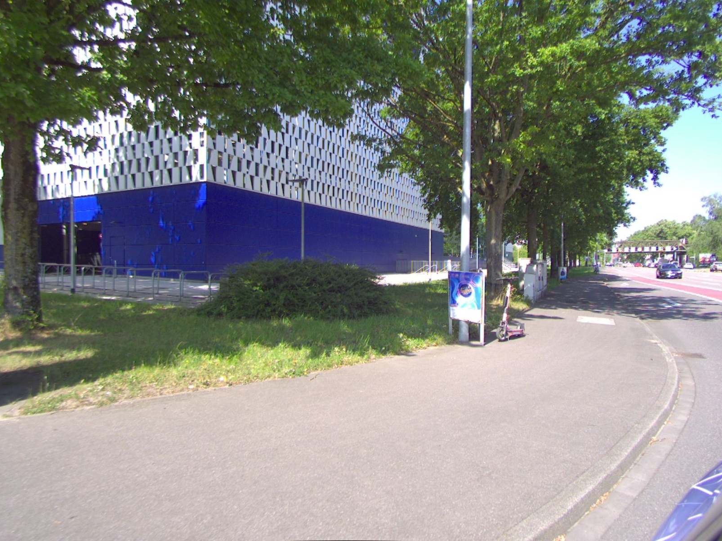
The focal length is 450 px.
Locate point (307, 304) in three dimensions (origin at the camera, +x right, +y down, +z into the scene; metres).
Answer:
(-1.29, 0.78, 10.63)

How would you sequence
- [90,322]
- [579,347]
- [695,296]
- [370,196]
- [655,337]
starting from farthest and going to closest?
[370,196] > [695,296] > [655,337] > [90,322] > [579,347]

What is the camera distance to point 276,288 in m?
10.8

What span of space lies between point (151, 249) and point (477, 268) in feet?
65.2

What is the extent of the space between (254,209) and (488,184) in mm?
14592

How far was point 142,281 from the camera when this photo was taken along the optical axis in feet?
70.0

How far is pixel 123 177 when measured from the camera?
24132mm

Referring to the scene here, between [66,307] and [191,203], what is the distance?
37.9 feet

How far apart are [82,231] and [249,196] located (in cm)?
2346

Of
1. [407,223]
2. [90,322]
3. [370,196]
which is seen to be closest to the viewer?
[90,322]

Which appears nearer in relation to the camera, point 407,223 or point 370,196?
point 370,196

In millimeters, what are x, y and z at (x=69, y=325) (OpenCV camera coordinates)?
(-5641, 1020, 8505)

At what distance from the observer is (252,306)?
10370mm

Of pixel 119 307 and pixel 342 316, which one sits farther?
pixel 119 307

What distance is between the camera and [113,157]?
80.4 feet

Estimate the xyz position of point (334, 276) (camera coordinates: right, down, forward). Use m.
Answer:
(-0.66, 0.13, 10.77)

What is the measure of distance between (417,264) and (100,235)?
31768 mm

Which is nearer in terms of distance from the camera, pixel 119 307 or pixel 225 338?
pixel 225 338

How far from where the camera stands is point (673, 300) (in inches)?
759

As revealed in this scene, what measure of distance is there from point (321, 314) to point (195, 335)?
3396mm

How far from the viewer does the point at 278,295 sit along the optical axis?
10.3 m

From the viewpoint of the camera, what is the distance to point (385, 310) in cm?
1093

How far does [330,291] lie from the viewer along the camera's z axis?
10.8m
